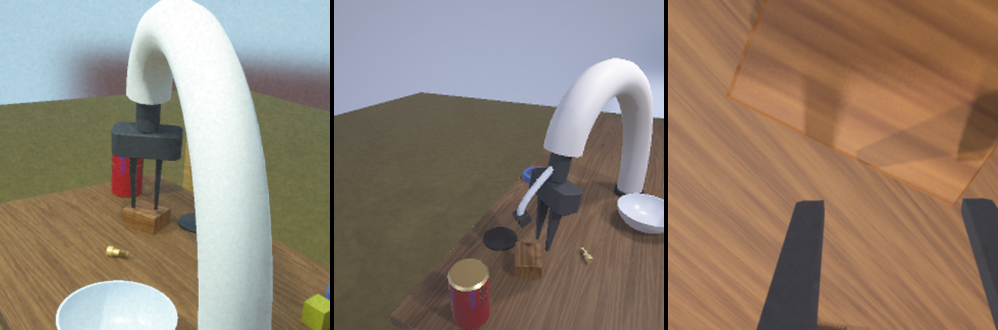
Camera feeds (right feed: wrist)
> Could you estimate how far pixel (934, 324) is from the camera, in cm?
18.8 cm
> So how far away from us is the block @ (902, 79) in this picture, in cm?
10.4 cm
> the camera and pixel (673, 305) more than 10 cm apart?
yes
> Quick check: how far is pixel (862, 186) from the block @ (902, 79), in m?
0.064 m
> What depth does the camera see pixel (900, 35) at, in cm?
10.0 cm
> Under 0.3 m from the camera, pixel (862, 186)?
yes
